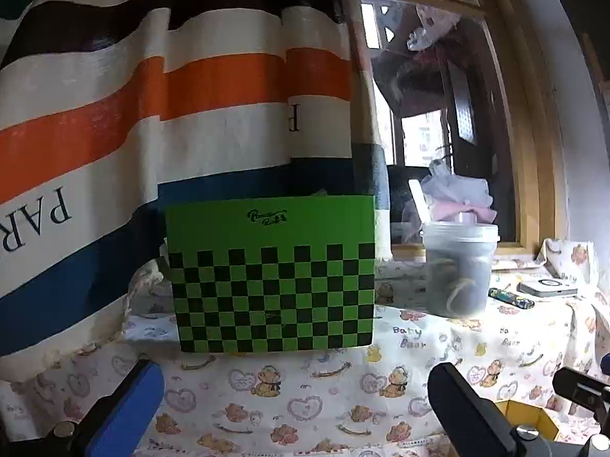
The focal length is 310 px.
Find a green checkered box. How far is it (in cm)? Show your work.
Pixel: (272, 283)
Opposite edges: (170, 281), (374, 268)
Apparent size = √((374 − 170)² + (281 − 268)²) = 204 px
Physical size ≈ 17.3 cm
Depth = focal length × physical size ÷ apparent size = 310 × 17.3 ÷ 204 = 26.3 cm
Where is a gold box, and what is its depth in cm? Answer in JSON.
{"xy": [526, 415], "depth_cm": 26.8}
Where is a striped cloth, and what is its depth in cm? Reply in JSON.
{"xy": [116, 135], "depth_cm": 25.8}
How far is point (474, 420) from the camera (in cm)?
7.0
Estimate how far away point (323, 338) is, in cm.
27.0
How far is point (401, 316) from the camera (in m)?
0.33
